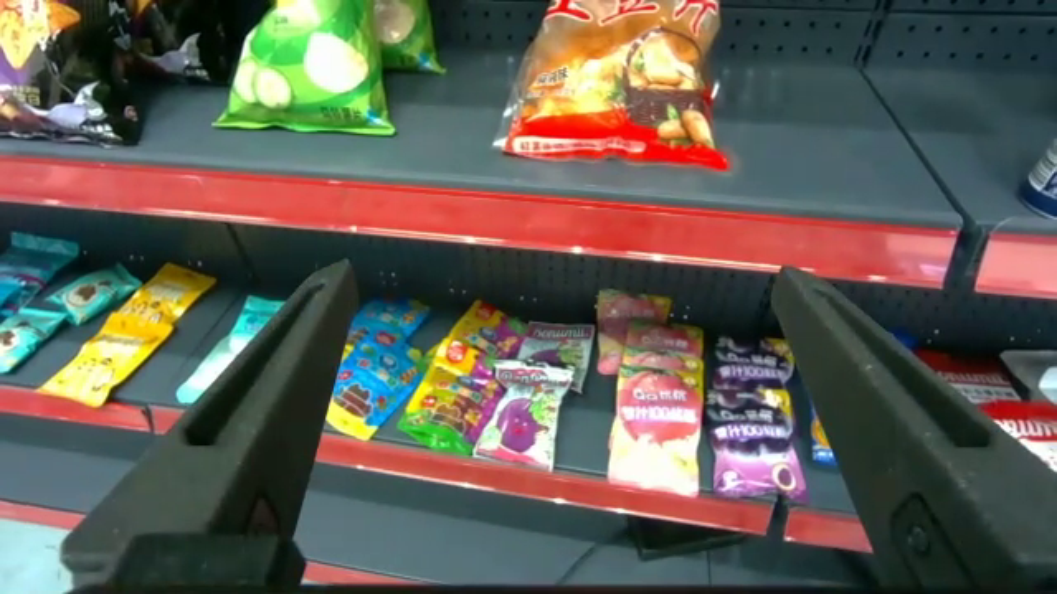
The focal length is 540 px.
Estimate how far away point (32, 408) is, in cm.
83.4
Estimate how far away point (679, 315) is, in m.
0.84
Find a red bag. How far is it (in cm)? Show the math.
Pixel: (611, 99)
Edges: (516, 84), (710, 84)
Size in the image = 710 - 516 = 194 px
Physical size ≈ 15.3 cm
Distance = focal length · physical size / size in the image = 540 · 15.3 / 194 = 42.6 cm
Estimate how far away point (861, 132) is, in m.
0.46
